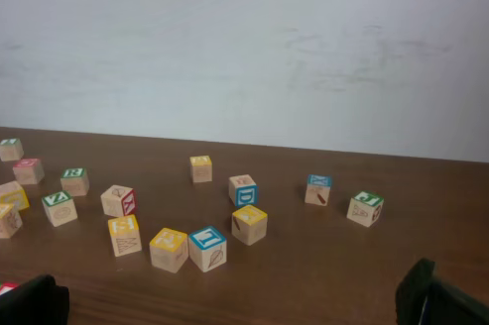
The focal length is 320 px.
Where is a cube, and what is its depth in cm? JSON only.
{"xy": [206, 241], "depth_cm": 33.4}
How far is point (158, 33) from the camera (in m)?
0.574
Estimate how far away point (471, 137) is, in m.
0.546
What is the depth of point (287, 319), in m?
0.286
